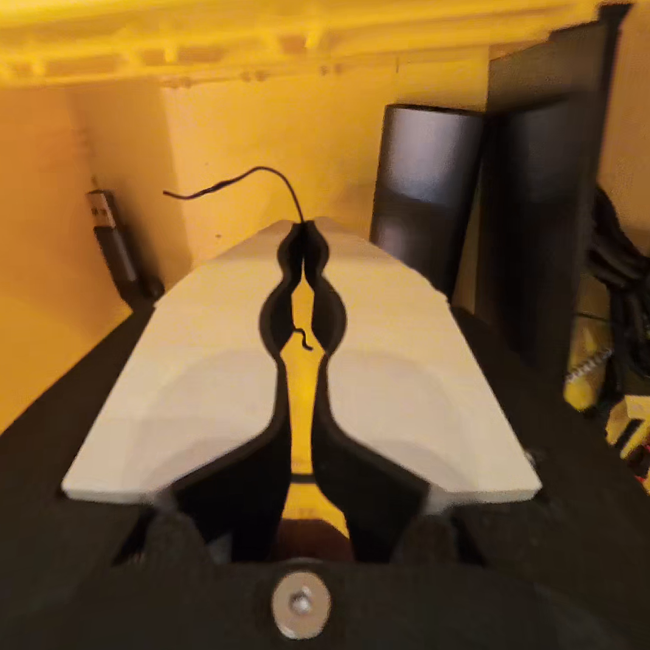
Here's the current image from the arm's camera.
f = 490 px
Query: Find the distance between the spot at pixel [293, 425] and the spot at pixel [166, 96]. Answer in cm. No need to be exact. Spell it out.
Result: thirteen centimetres
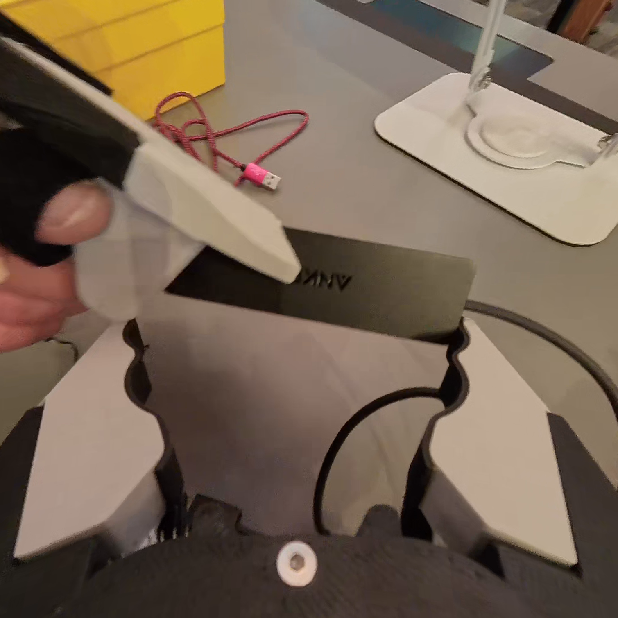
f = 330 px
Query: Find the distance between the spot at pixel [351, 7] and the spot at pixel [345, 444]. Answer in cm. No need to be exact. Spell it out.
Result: fifty-nine centimetres
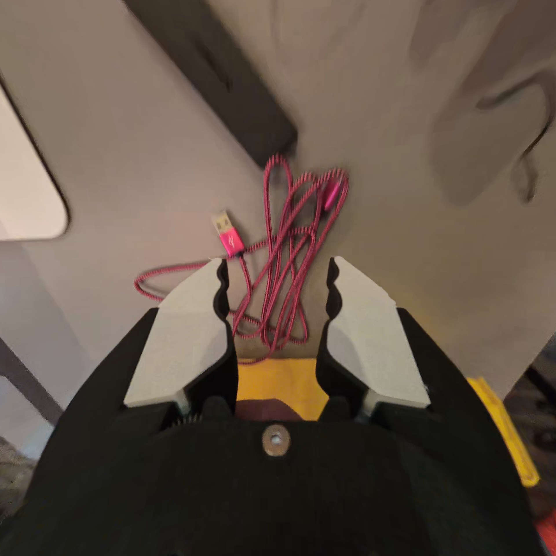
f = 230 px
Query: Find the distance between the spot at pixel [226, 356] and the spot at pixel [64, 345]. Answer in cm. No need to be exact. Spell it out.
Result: thirty-two centimetres
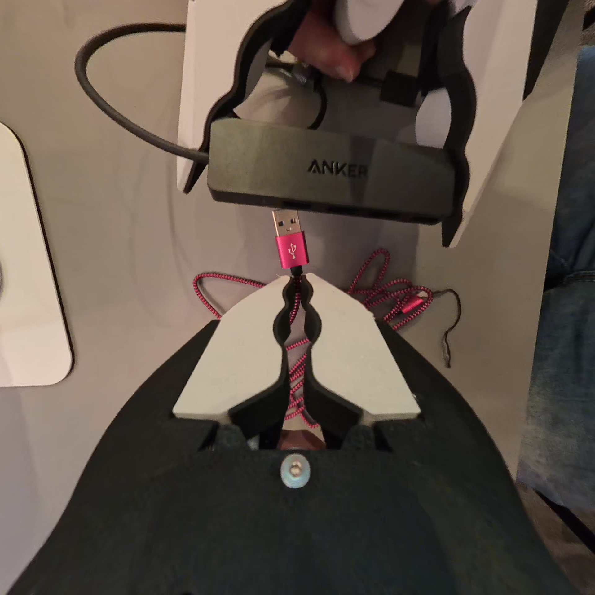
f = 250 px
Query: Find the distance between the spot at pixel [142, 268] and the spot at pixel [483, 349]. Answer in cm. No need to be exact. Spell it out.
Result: thirty centimetres
